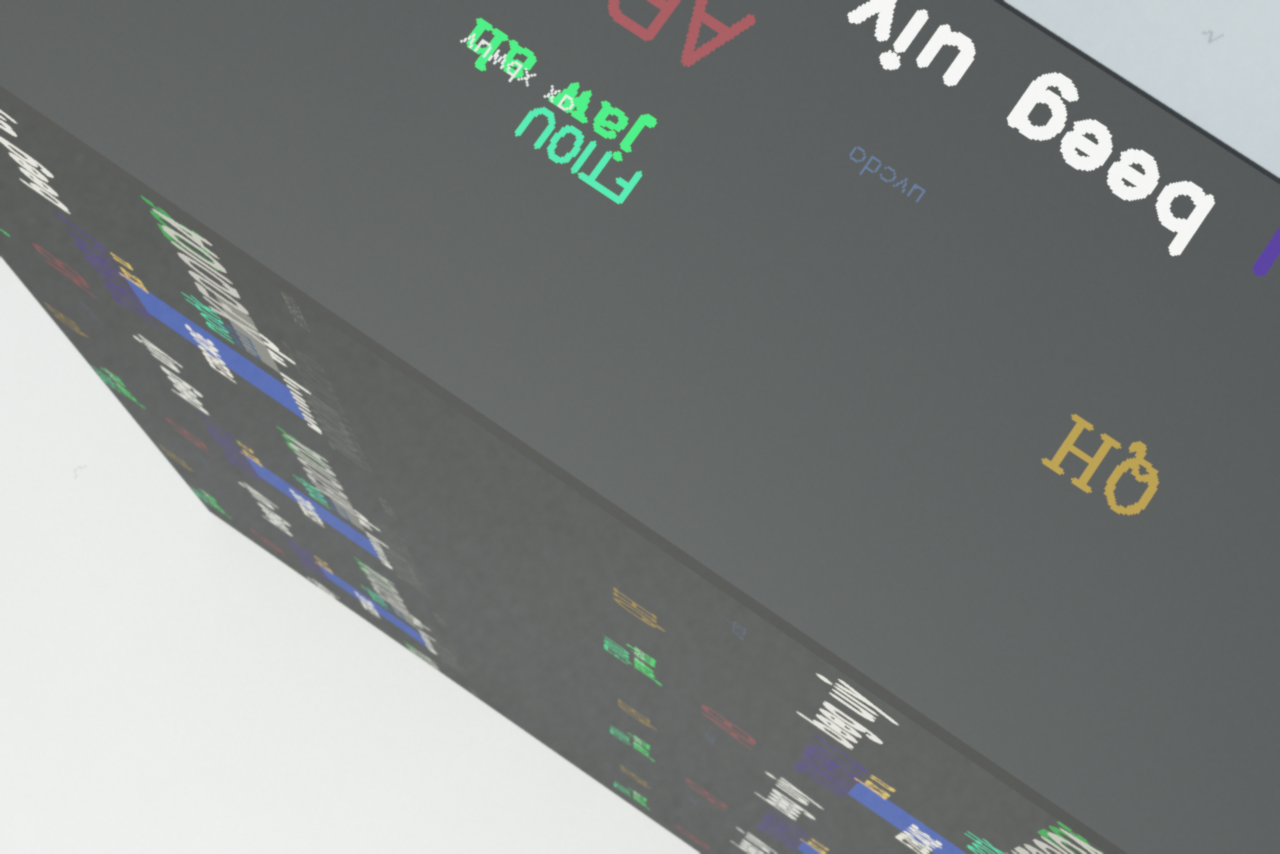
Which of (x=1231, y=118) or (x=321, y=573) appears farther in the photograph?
(x=1231, y=118)

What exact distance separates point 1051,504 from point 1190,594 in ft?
0.043

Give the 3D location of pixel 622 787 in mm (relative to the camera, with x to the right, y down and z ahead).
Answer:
(-3, 62, 482)

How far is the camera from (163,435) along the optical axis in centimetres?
43.2

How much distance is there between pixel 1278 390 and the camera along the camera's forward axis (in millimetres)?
228

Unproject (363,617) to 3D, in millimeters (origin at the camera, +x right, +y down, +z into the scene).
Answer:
(-51, 35, 511)

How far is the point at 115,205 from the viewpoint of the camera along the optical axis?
247mm

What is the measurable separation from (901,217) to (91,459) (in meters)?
0.317

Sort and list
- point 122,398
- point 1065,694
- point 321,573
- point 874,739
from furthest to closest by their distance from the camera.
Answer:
point 321,573, point 122,398, point 874,739, point 1065,694

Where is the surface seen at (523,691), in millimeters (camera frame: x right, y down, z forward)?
(-18, 41, 434)

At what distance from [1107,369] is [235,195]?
0.240 ft

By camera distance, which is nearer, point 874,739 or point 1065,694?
point 1065,694

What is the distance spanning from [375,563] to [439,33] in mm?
174

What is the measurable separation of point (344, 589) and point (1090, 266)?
0.267 metres

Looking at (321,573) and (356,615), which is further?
(356,615)

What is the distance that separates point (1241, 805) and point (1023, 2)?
34.1 cm

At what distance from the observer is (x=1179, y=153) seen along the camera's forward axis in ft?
0.762

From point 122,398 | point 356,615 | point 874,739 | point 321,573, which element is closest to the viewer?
point 874,739

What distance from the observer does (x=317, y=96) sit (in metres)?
0.233

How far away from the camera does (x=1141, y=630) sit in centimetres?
22.4

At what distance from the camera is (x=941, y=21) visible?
0.235m

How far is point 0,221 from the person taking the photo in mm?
313

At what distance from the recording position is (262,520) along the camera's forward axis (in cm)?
45.8
